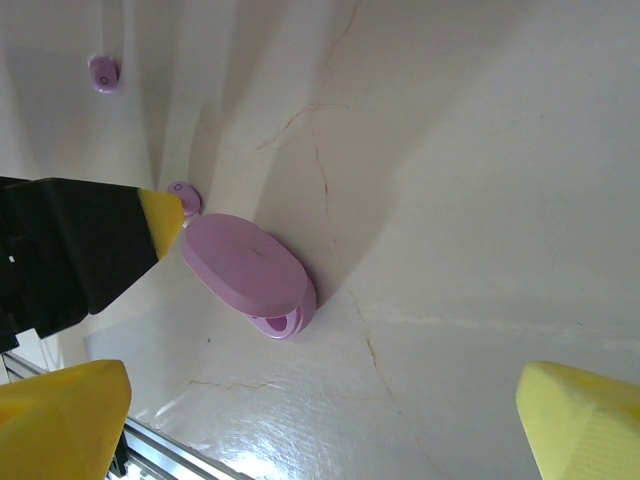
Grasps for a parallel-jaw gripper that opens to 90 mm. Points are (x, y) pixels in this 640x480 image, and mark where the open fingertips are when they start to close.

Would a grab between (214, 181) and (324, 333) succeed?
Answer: Yes

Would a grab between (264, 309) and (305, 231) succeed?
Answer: Yes

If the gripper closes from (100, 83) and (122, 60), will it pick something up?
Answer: Yes

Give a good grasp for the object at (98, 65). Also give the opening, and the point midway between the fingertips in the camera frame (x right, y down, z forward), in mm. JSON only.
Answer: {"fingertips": [[98, 97], [124, 45]], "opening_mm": 50, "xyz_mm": [-132, -107, 248]}

